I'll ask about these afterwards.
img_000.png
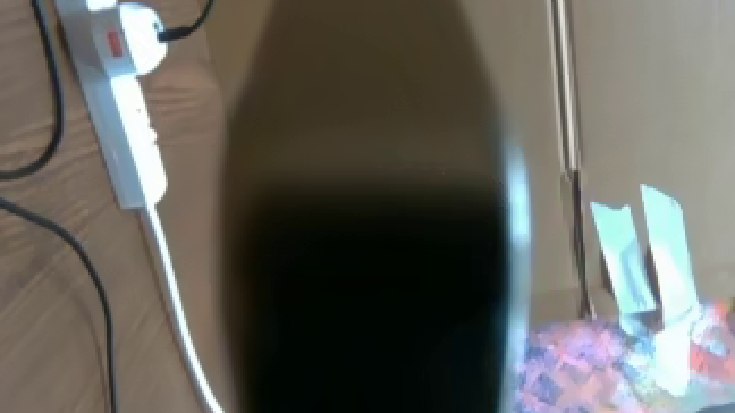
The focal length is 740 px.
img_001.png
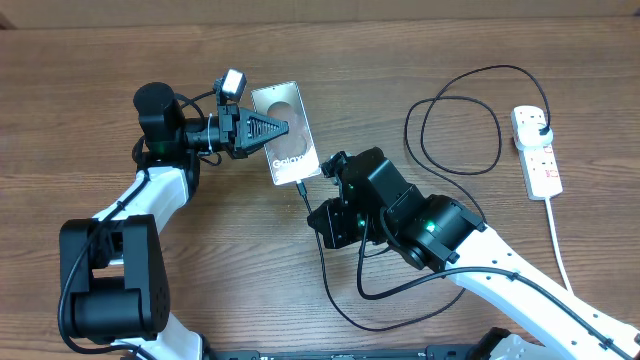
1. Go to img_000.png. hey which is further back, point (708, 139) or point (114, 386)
point (708, 139)
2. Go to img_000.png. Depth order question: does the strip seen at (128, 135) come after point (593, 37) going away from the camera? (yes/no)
no
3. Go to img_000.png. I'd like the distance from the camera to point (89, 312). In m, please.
0.508
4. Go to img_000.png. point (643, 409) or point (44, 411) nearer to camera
point (44, 411)
